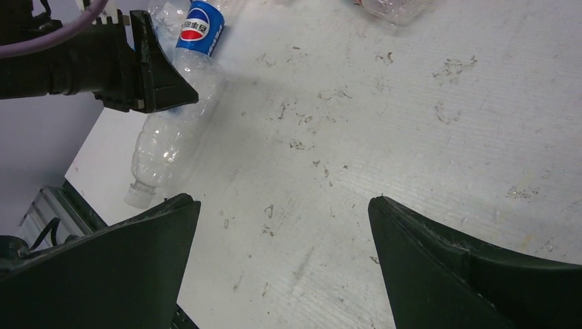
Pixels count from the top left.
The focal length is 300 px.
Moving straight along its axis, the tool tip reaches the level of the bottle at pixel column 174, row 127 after 10.1 in.
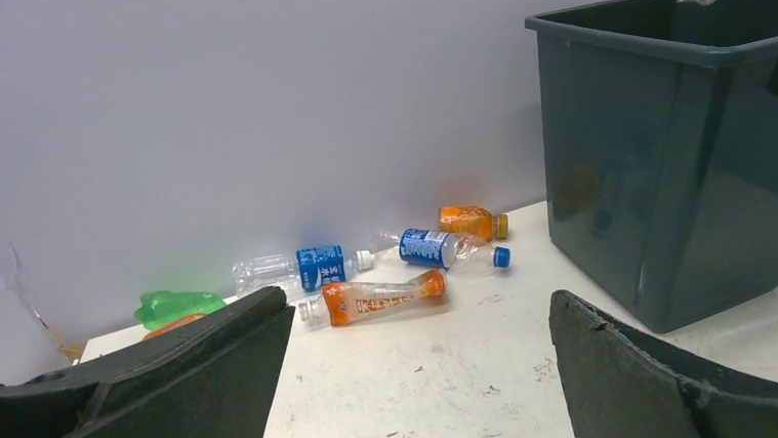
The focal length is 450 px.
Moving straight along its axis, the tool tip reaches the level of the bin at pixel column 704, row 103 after 9.8 in.
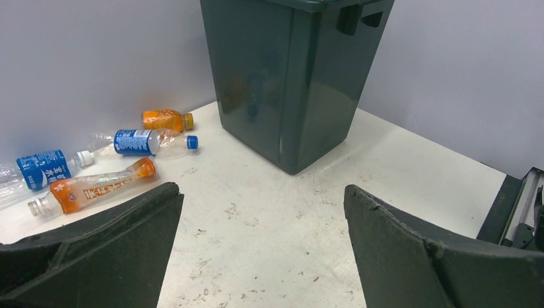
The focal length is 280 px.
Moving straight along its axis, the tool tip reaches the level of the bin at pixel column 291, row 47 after 12.0 in.
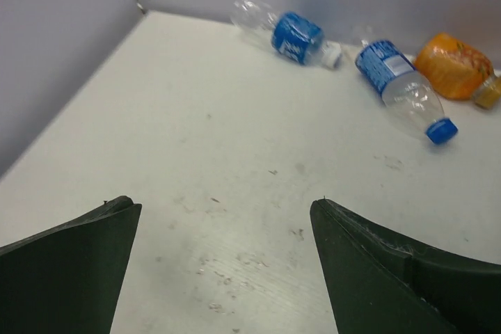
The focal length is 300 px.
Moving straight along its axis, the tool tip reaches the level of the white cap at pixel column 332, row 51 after 14.8 in.
